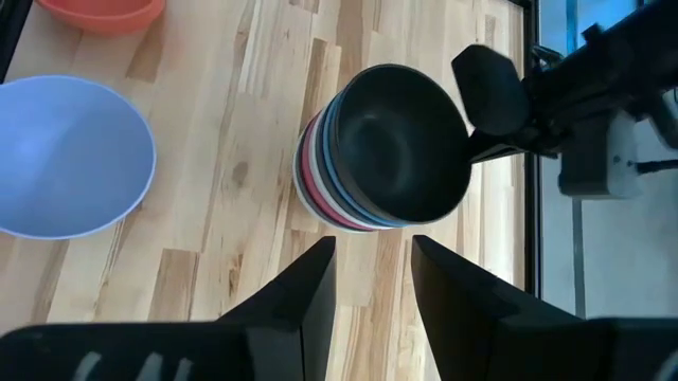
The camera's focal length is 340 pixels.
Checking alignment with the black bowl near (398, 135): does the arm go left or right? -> Right, I think.
